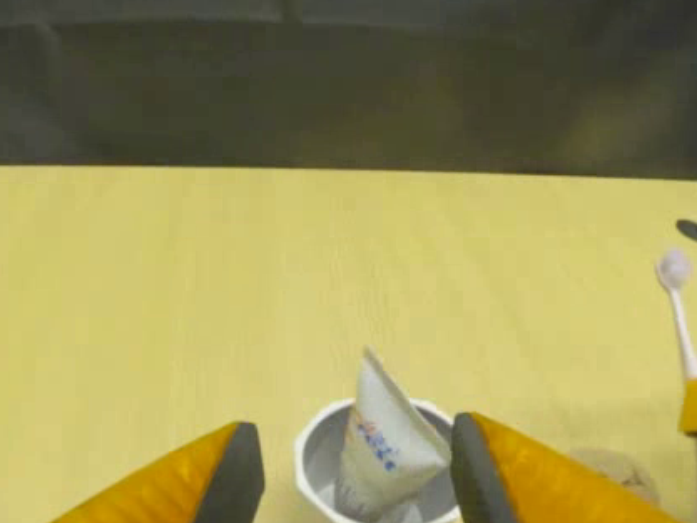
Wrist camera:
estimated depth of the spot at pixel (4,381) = 31 centimeters
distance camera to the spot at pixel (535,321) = 44 centimeters
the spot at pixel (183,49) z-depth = 55 centimeters
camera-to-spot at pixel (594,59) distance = 59 centimeters
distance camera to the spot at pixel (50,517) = 24 centimeters
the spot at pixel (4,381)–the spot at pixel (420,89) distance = 56 centimeters
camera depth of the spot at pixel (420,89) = 61 centimeters
